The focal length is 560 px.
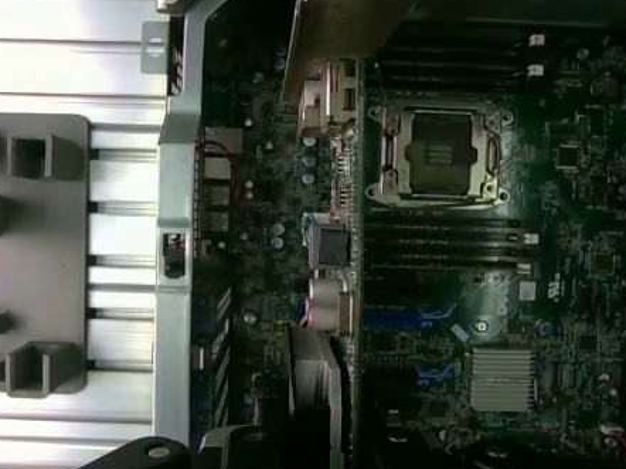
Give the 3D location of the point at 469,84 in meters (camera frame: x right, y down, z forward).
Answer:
(0.109, -0.105, 0.396)

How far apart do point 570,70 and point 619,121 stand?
0.167ft

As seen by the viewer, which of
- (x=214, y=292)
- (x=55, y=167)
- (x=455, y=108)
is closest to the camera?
(x=214, y=292)

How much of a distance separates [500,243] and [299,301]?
0.485 feet

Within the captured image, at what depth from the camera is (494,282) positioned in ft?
1.325

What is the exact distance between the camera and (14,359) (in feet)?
1.210

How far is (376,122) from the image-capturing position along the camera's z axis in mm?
394

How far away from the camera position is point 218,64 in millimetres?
365

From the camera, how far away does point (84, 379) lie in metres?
0.409

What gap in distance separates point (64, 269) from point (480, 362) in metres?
0.310

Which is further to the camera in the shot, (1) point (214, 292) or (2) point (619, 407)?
(2) point (619, 407)

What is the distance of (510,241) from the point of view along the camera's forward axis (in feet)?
1.313

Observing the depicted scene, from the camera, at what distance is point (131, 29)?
1.321ft

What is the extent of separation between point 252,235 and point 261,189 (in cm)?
3.3

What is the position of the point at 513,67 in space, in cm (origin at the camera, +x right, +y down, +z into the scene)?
(13.9, -11.7, 39.5)

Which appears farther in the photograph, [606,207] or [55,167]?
[606,207]

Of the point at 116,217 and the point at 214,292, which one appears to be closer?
the point at 214,292

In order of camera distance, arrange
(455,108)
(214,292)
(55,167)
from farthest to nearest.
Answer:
(455,108) > (55,167) > (214,292)

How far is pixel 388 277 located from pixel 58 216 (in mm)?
245

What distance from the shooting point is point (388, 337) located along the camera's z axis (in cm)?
40.2

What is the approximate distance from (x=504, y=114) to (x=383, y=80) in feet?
0.294

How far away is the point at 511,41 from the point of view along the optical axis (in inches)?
15.55

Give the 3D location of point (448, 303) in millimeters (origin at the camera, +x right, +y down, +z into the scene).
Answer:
(96, 49, 403)
